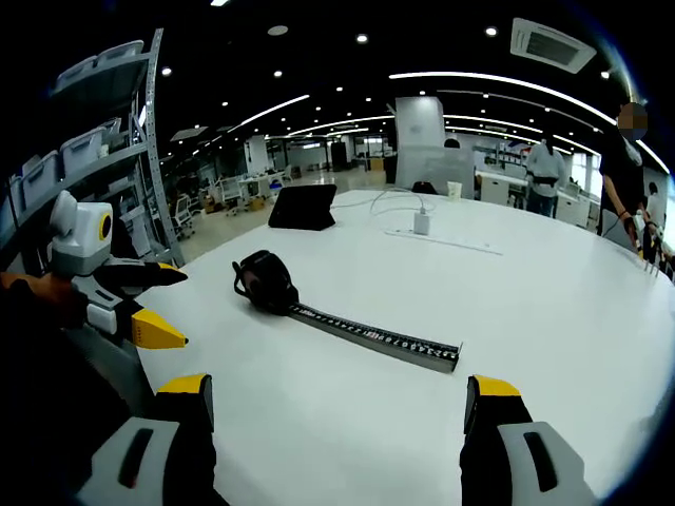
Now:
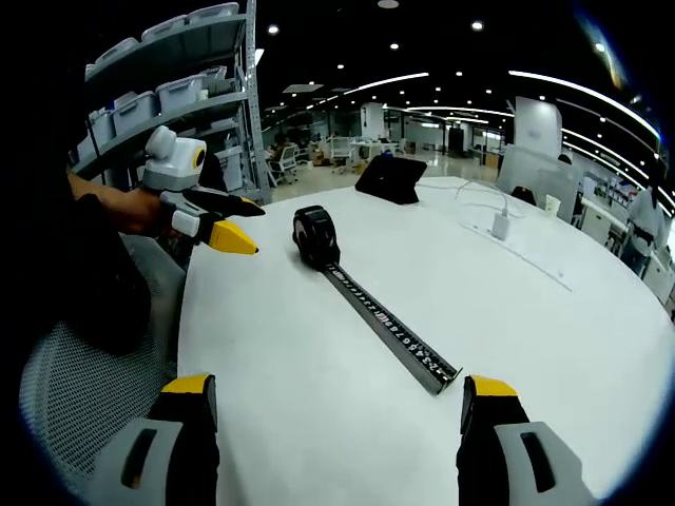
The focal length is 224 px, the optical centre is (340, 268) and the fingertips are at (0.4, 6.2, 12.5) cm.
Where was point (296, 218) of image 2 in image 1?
[244, 269]
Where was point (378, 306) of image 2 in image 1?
[362, 327]
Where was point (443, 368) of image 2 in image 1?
[447, 350]
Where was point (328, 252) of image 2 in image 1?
[287, 295]
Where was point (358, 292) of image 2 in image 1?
[335, 322]
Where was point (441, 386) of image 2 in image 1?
[453, 363]
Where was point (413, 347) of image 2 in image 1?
[414, 346]
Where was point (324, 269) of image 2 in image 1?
[288, 312]
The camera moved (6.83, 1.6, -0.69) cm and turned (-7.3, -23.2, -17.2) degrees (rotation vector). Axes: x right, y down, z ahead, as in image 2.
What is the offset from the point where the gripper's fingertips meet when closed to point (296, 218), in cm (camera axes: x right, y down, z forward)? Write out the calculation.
Match in image 1: (244, 269)
Lens distortion: too large to triangulate
Depth by eye ≈ 33.7 cm
Right of the camera ≈ -6.7 cm
Down from the camera ≈ -7.7 cm
Offset = (right, down, depth) − fingertips = (-6.7, -7.7, 33.7) − (0.4, 6.2, 12.5) = (-7.1, -13.9, 21.2) cm
Would the fingertips close on that exact spot? no
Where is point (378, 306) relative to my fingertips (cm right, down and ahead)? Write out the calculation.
Match in image 1: (362, 327)
Lens distortion: small
Without the rotation = (362, 327) rotated by (7.3, 23.2, 17.2) degrees = (443, 321)
Disparity in x = 443 − 378 = 65 px
Pixels from centre = 443 − 340 = 103 px
Depth = (focal length × move right − pixels from centre × move ahead) / disparity = (224 × 6.83 − 103 × (-0.69)) / 65 = (1529.92 − (-71.07)) / 65 = 1600.99 / 65 = 24.6 cm
Right of the camera = (x − centre x) × depth / focal length = (378 − 340) × 24.6 / 224 = 4.2 cm
Down from the camera = (y − centre y) × depth / focal length = (306 − 268) × 24.6 / 224 = 4.2 cm
Offset = (right, down, depth) − fingertips = (4.2, 4.2, 24.6) − (0.4, 6.2, 12.5) = (3.8, -2.0, 12.1) cm
Would the fingertips close on that exact spot? no
